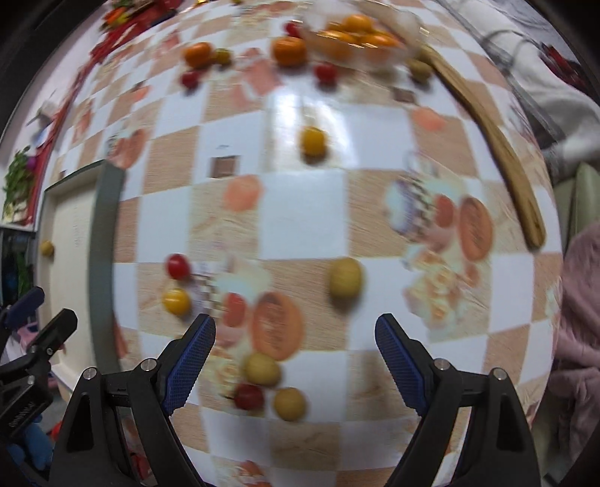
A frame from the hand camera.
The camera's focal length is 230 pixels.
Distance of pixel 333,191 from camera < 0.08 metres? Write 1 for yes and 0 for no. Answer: 0
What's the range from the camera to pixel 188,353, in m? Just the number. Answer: 0.081
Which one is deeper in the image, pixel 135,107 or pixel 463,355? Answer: pixel 135,107
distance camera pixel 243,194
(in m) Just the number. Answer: 0.170
